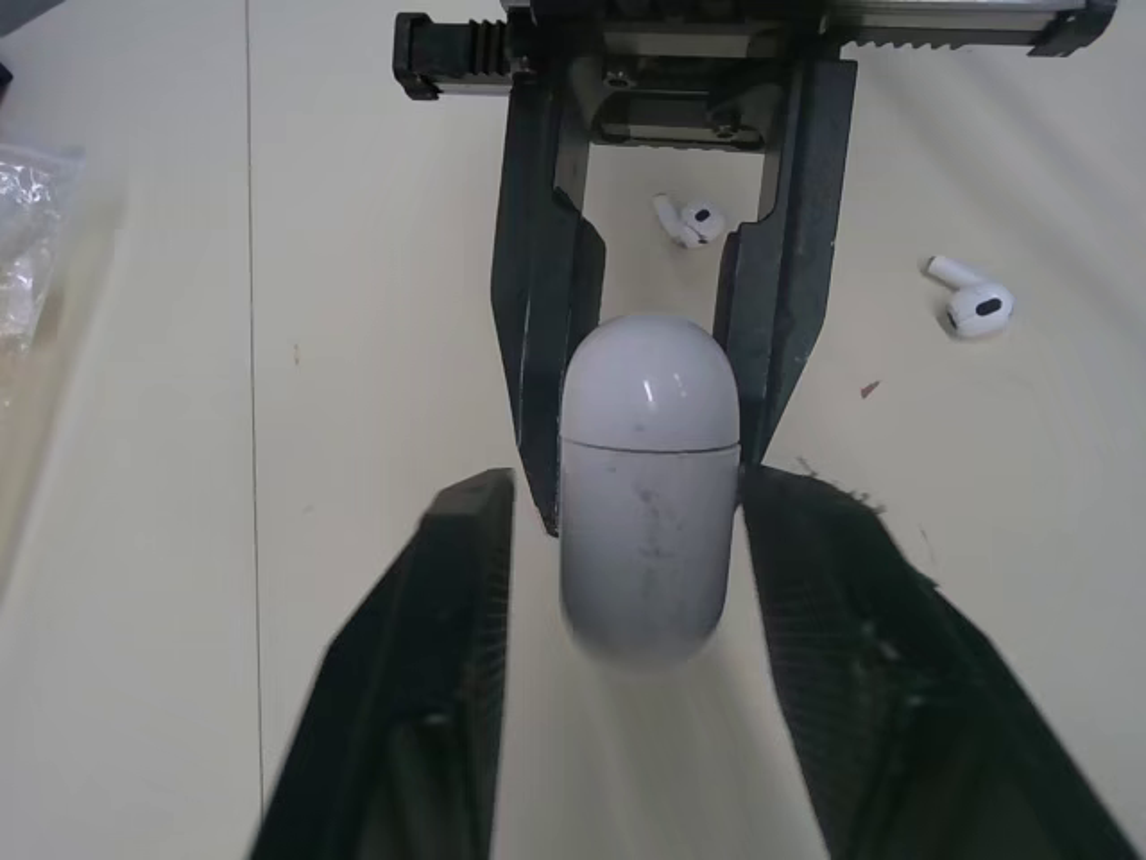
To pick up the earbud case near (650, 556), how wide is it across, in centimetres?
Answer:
2.3 centimetres
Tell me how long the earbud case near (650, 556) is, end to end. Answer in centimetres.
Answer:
4.4 centimetres
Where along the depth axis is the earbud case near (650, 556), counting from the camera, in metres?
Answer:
0.084 metres
